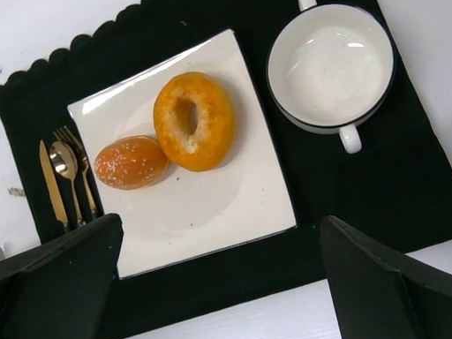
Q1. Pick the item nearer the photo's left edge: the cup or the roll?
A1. the roll

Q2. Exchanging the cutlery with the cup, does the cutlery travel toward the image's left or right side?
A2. right

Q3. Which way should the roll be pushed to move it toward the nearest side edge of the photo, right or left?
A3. left

